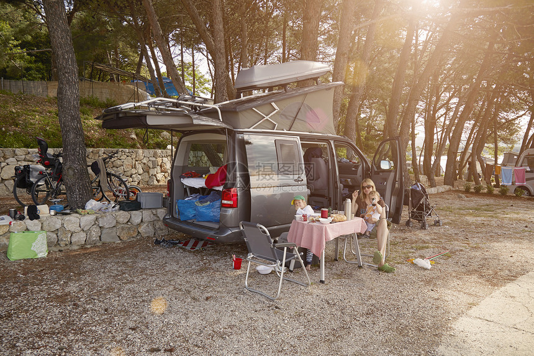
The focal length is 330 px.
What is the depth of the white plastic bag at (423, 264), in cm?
490.6
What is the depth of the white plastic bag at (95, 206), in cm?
637.9
